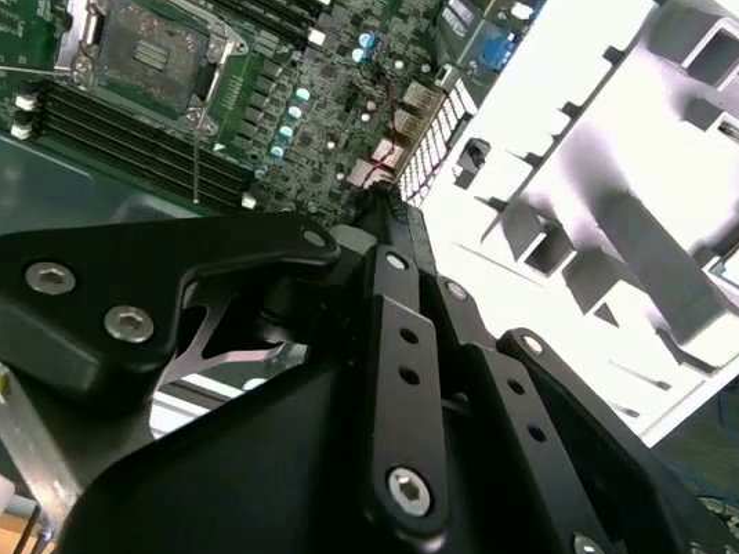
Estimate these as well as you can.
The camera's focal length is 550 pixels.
(1) Of the two, the spot at pixel column 421, row 286 and the spot at pixel column 716, row 104, which is closest to the camera?
Solution: the spot at pixel column 421, row 286
(2) What's the difference between how far the spot at pixel column 421, row 141 is and how far the spot at pixel column 532, row 37 is from the camera?
Solution: 13.2 cm
(3) How far is the spot at pixel column 289, row 98 from where the picture was taken?
Solution: 33.4 cm
(4) What's the camera's distance to the spot at pixel column 553, row 71?
Solution: 34.3 cm
(5) The spot at pixel column 427, row 78 is how far from the camera?
Solution: 32.1 cm
